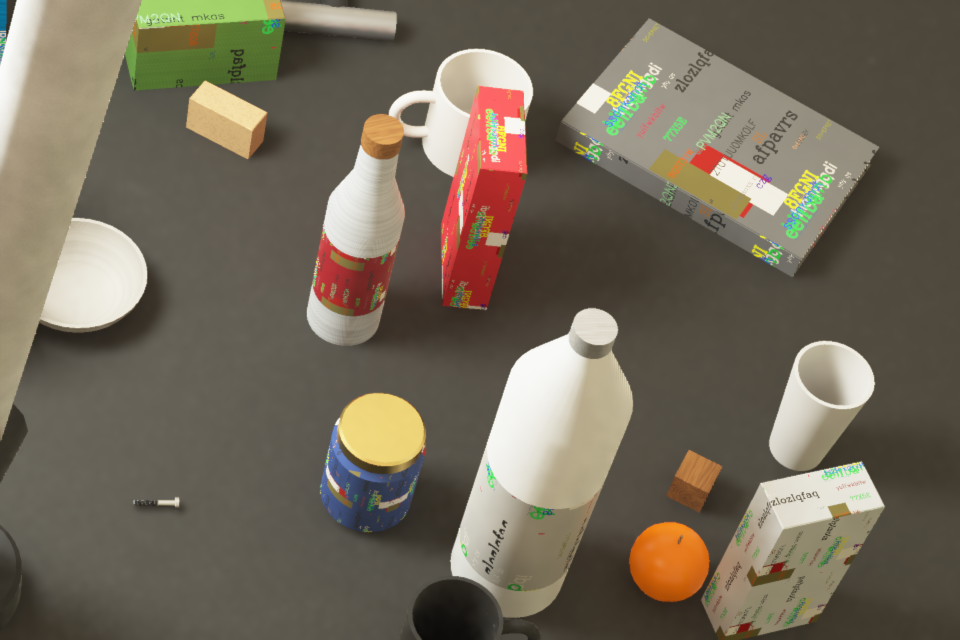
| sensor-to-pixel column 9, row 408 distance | 141 centimeters |
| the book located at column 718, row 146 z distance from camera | 199 centimeters |
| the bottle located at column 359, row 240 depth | 171 centimeters |
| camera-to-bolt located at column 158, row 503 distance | 169 centimeters |
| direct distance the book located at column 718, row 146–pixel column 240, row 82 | 43 centimeters |
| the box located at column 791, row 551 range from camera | 162 centimeters |
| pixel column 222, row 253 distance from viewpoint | 185 centimeters |
